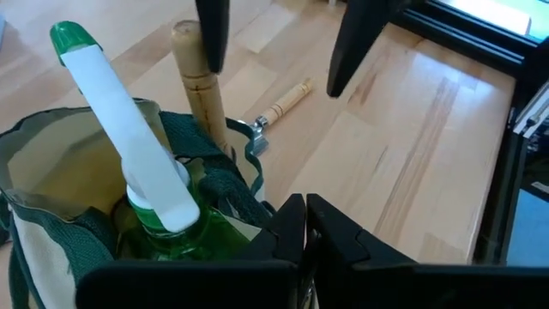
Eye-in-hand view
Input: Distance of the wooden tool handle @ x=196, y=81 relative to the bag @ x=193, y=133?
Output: approximately 2.9 cm
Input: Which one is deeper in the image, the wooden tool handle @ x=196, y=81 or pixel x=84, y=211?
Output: pixel x=84, y=211
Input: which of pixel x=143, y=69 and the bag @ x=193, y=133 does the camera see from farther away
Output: pixel x=143, y=69
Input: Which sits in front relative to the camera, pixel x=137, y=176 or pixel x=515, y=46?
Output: pixel x=137, y=176
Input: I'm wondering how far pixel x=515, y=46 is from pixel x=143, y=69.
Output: approximately 52.7 cm
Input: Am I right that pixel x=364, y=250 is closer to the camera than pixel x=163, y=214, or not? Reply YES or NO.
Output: YES
